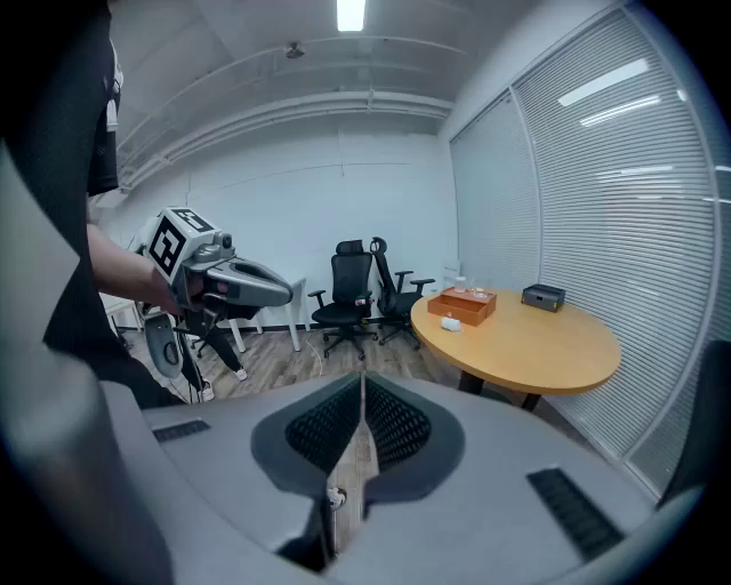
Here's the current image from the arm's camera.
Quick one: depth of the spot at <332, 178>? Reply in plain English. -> The camera sees the spot at <332, 178> at a depth of 1.96 metres.
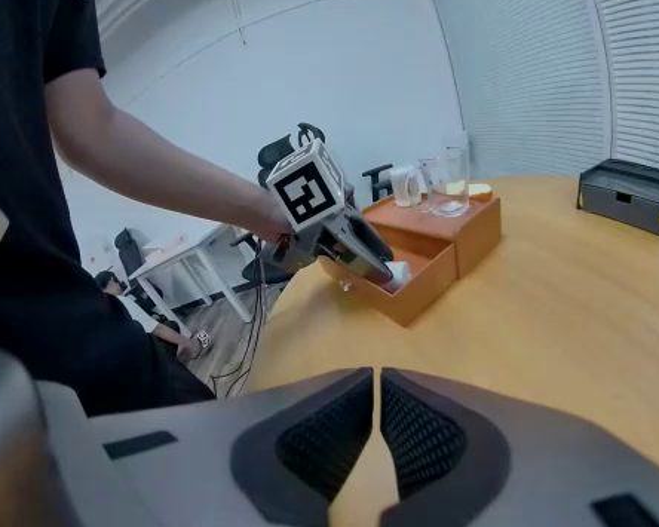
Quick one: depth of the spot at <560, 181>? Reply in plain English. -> The camera sees the spot at <560, 181> at a depth of 0.42 metres.
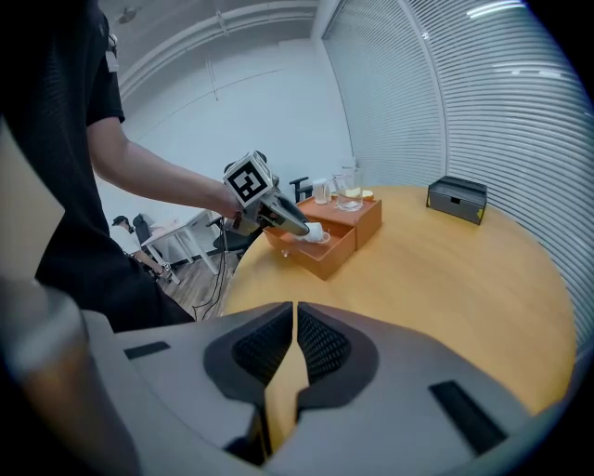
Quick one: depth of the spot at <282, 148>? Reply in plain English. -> The camera sees the spot at <282, 148> at a depth of 1.49 metres.
